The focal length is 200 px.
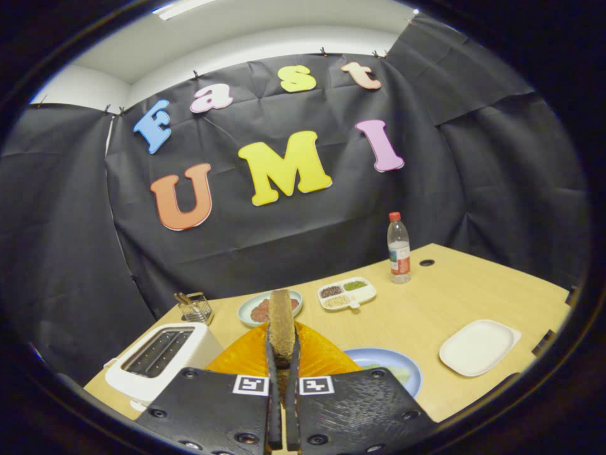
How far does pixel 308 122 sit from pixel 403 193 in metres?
0.578

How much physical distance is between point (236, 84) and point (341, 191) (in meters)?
0.866

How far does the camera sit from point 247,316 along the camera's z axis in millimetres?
525

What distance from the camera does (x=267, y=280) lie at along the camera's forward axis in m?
0.841

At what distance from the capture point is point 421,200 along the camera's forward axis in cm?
86.9

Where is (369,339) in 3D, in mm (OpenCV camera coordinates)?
(139, 257, 336)

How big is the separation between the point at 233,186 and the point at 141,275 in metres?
0.674

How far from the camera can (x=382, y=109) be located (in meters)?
0.811

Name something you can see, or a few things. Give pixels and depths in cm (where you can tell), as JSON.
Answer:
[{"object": "leafy greens", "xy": [396, 373]}, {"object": "table", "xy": [418, 309], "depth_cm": 37.6}]

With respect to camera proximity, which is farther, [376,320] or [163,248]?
[163,248]

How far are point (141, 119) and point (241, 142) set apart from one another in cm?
71.1

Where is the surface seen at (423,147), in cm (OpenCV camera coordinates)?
(62.0, -46.7, 82.4)

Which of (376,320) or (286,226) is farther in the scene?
(286,226)

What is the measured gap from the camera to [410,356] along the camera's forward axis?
0.241 m

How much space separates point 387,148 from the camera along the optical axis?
84.3cm

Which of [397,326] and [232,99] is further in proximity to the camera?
[232,99]

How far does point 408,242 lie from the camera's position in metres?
0.526

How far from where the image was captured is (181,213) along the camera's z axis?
0.793m
